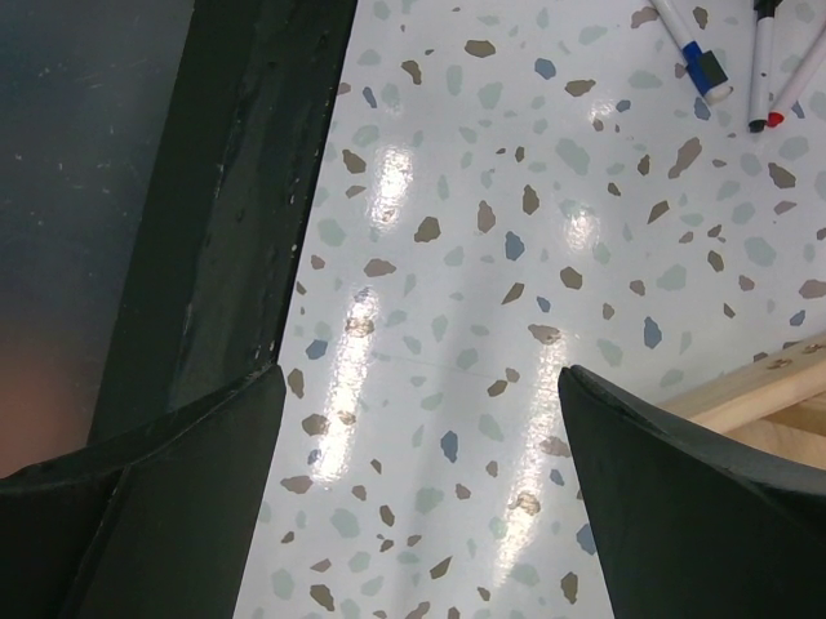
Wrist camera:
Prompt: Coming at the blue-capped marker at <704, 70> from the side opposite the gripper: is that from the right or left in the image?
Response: right

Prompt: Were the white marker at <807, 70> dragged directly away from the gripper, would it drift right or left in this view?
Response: right

